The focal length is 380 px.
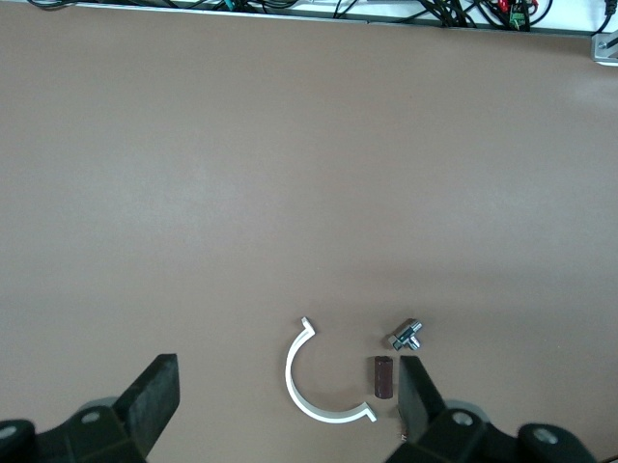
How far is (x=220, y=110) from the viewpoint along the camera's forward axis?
60.2cm

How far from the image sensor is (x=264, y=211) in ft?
1.99

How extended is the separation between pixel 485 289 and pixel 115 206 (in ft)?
2.03

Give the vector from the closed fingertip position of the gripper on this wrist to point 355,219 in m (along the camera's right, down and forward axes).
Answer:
(0.082, -0.089, 0.446)

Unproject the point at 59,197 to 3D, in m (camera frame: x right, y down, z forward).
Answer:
(-0.406, -0.062, 0.596)

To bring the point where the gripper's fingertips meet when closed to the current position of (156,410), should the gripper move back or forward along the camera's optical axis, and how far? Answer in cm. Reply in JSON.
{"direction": "back", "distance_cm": 3.3}

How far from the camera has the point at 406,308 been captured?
614mm

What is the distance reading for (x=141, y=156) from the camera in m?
0.60

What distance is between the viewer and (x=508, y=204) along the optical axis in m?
0.62

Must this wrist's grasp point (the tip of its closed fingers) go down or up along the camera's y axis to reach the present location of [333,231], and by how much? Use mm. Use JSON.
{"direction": "up", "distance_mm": 68}

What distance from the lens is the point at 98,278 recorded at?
599 millimetres

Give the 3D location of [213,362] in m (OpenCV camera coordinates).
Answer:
(-0.159, 0.206, 0.606)

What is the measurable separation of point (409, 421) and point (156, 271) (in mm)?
549

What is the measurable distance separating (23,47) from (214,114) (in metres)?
0.32

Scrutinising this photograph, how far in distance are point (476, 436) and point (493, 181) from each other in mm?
595

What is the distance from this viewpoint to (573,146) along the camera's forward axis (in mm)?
619

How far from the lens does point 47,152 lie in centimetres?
59.4

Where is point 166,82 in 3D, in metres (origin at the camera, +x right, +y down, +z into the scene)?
(-0.234, -0.247, 0.599)

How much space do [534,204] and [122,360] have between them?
72.4 cm

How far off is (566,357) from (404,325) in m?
0.28

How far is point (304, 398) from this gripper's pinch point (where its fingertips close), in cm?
49.1

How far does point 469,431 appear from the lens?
10.0 centimetres
